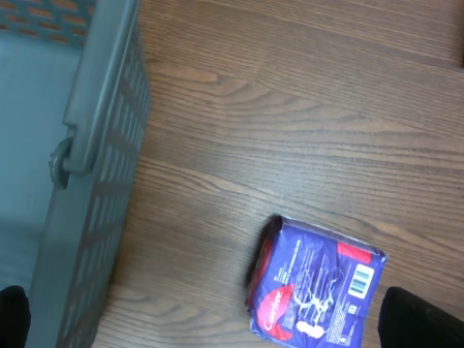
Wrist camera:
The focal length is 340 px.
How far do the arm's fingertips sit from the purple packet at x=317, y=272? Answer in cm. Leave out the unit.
28.6
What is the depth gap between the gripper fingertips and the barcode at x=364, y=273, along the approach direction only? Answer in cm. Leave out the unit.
20.2
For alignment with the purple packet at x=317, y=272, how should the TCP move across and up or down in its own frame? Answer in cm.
12.4 right, then 16.0 down
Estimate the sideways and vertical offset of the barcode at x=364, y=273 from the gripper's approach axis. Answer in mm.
172 right, then 161 down
